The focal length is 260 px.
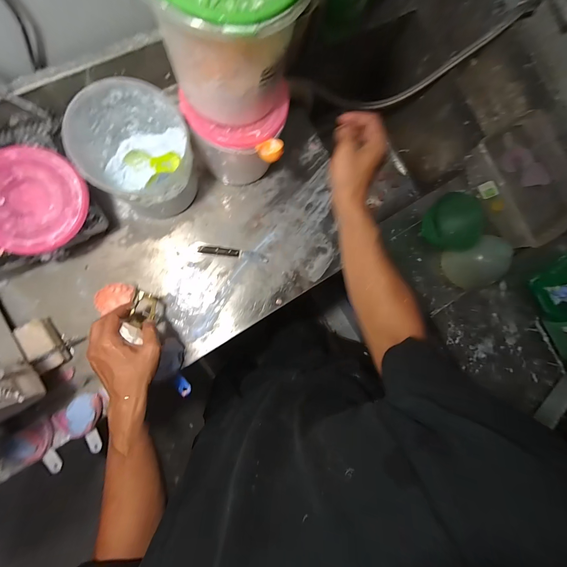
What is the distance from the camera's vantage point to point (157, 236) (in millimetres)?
514

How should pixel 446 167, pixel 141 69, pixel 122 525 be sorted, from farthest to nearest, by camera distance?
pixel 446 167 → pixel 141 69 → pixel 122 525

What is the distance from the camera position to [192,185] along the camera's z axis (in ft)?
1.699

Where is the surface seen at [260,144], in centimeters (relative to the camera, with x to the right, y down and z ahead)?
(-3.4, -20.8, 39.2)

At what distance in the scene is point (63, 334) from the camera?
0.478 m

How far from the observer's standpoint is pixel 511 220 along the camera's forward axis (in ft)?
2.010

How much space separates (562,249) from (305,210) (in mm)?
634

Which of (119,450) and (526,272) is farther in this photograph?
(526,272)

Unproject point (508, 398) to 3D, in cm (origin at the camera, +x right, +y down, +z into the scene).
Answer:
(51.3, 26.2, 60.1)

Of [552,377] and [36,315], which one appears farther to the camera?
[552,377]

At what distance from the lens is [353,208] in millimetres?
374

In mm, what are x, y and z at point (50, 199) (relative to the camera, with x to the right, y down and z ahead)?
(-346, -124, 390)

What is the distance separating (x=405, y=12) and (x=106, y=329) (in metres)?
0.935

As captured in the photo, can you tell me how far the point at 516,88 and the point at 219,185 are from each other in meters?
0.745

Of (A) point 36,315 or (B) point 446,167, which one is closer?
(A) point 36,315

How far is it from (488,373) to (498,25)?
29.52 inches

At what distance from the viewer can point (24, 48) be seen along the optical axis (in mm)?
360

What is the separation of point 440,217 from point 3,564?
2139mm

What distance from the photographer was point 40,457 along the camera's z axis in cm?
44.7

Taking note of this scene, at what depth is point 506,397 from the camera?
0.597 m

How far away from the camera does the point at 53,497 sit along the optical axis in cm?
121.2

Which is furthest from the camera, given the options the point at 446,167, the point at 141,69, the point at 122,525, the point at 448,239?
the point at 446,167

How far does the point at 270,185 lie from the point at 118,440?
50.1 cm
